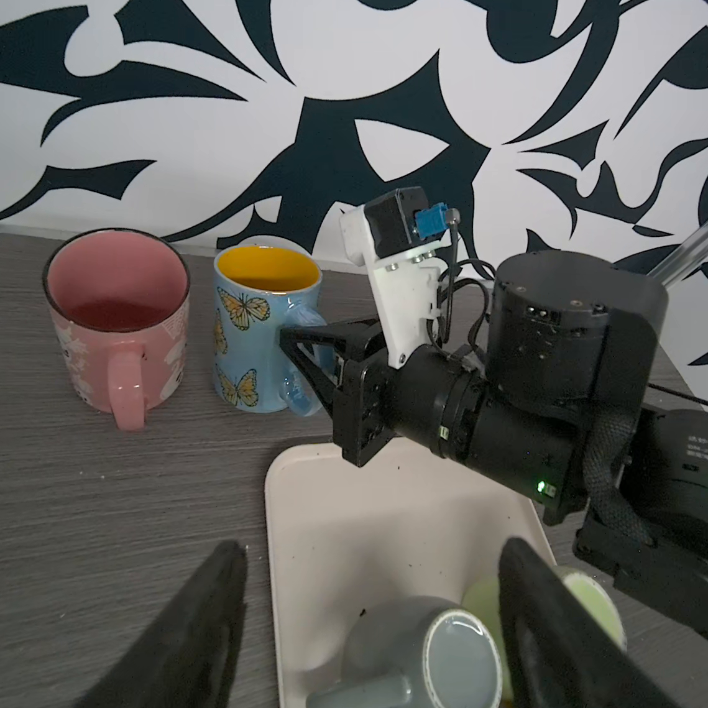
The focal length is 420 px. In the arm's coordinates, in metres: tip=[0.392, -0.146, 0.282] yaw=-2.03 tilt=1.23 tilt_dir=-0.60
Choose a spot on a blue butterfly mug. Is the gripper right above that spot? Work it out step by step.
Blue butterfly mug: pixel (262, 331)
Where the gripper would land: (224, 675)
Offset right in the picture: about -0.026 m, ignoring height (the point only appears right of the landing spot because of the viewpoint)
Offset up in the picture: about 0.172 m
Picture right, in the arm's axes = (cos(yaw), sin(yaw)) = (cos(-2.03), sin(-2.03)) = (-0.443, -0.896)
Picture up, in the arm's axes = (-sin(yaw), cos(yaw)) = (0.896, -0.443)
Move = offset right * picture right + offset up * picture up = -0.026 * (-0.443, -0.896) + 0.172 * (0.896, -0.443) = (0.166, -0.053) m
Goal = tip + move = (0.392, -0.146) + (0.166, -0.053) = (0.558, -0.199) m
Distance to move = sqrt(0.166^2 + (-0.053)^2) = 0.174 m
Lined up (within 0.02 m)? 0.174 >= 0.02, so no
